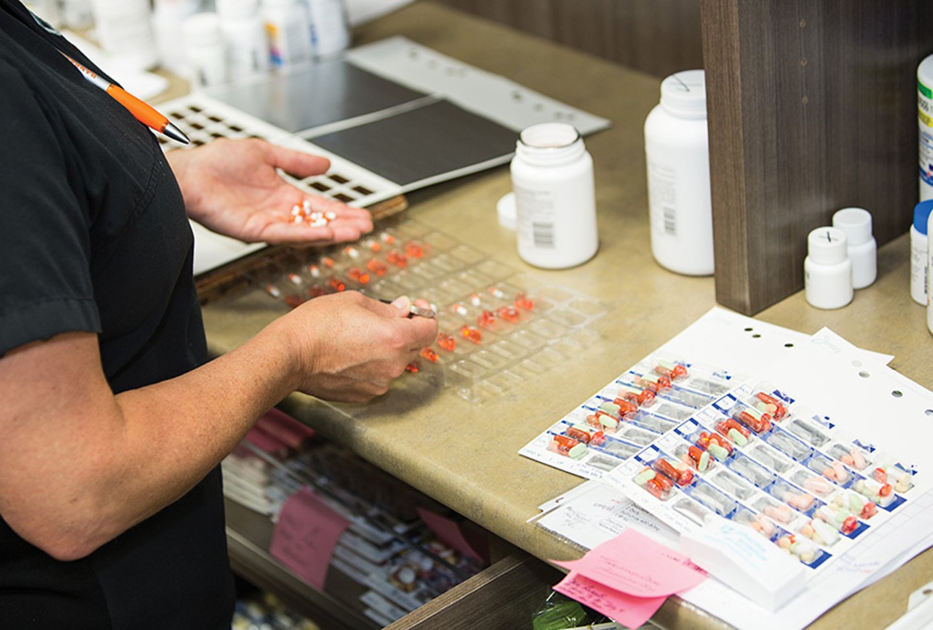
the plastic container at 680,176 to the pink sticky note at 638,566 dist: 0.36 meters
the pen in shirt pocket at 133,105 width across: 0.01 meters
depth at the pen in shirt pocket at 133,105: 1.30 meters
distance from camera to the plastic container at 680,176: 1.38 meters
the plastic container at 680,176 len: 0.15 meters
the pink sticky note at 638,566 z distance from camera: 1.13 meters
